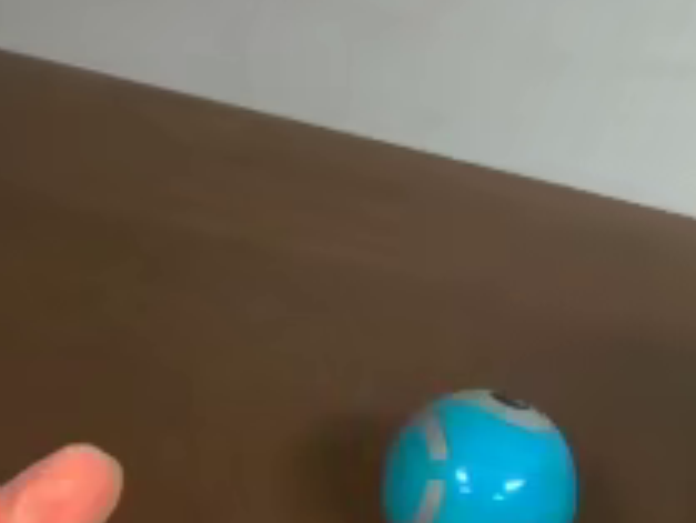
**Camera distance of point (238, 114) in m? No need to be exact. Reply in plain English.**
Approximately 0.62 m.

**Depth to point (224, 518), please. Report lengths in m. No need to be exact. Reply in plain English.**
I'd estimate 0.35 m.

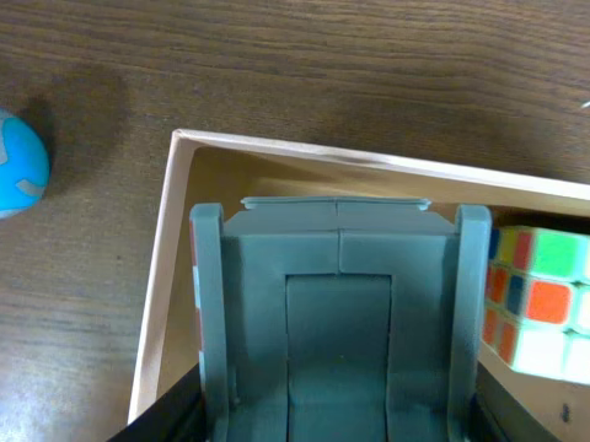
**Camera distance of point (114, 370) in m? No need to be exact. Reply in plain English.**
Approximately 0.24 m.

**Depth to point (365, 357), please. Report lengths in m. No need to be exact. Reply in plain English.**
I'd estimate 0.07 m.

